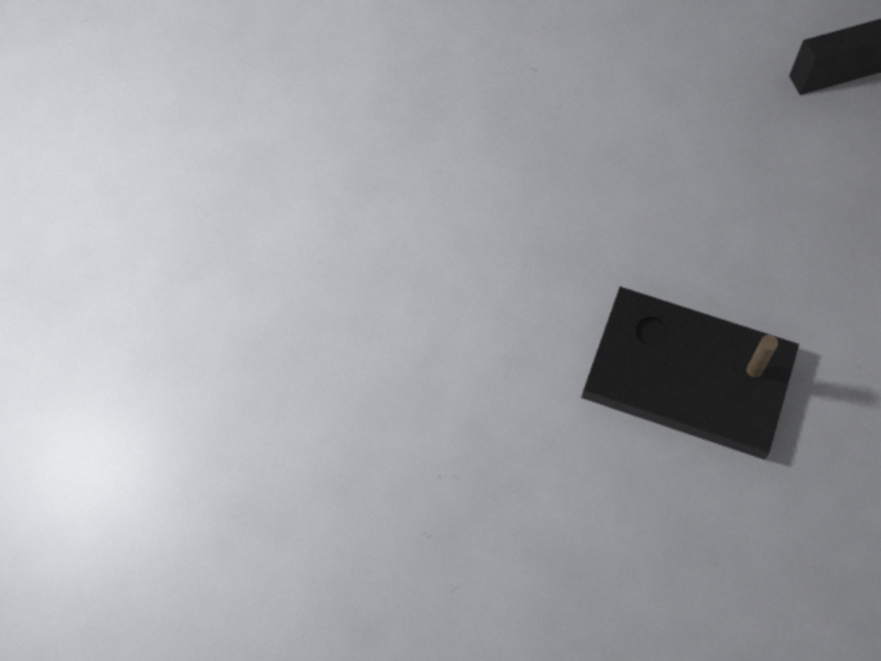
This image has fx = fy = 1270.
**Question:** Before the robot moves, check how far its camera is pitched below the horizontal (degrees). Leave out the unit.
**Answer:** 64

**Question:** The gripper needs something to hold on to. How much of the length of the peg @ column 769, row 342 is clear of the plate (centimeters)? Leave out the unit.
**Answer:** 3.6

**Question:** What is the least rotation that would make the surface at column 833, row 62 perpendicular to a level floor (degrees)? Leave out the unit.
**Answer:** 0

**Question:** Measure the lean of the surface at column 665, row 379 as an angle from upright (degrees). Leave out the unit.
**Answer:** 90

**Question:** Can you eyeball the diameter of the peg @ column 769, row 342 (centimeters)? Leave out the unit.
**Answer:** 0.9

